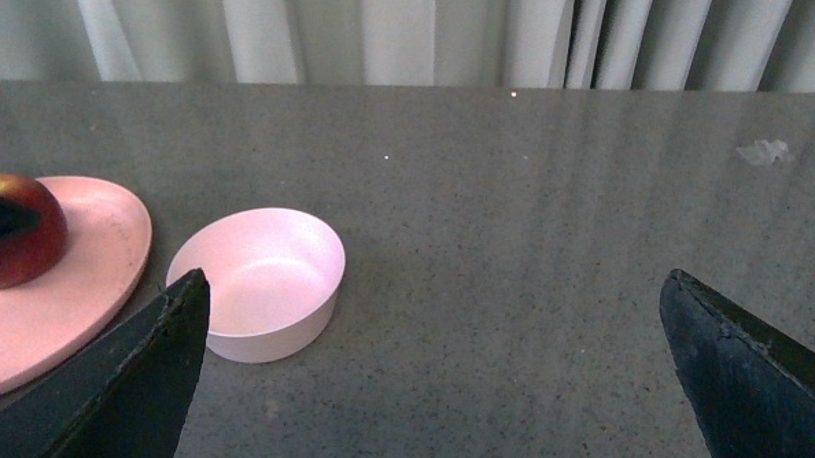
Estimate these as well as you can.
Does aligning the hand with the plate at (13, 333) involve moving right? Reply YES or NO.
NO
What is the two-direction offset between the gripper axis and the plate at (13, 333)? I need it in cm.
left by 27.4; down by 22.5
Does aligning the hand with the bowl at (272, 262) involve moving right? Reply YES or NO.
NO
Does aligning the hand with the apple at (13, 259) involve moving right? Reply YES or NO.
NO
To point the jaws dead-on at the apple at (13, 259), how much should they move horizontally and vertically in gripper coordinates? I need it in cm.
left by 29.1; down by 19.6
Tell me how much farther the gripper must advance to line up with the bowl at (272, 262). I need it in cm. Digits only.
26.4
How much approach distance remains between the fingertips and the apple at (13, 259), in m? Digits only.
0.238
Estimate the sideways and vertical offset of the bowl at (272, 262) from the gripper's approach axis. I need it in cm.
left by 10.4; down by 22.0
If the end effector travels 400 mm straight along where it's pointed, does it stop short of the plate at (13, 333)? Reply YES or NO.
NO
